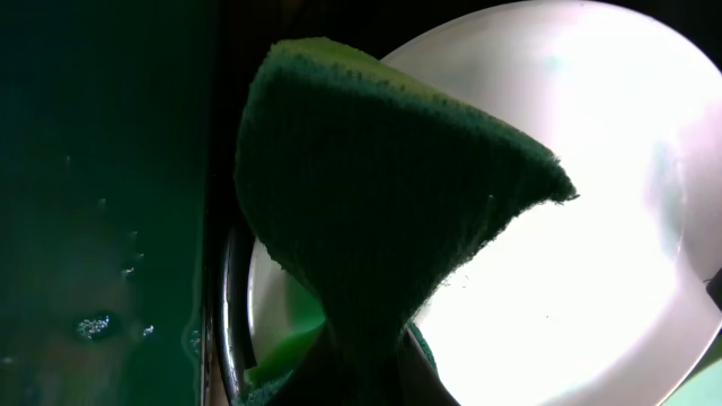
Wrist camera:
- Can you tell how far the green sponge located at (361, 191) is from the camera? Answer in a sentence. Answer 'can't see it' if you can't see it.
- That's 7.2 cm.
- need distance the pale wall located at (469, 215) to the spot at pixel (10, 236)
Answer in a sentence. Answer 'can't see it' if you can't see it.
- can't see it
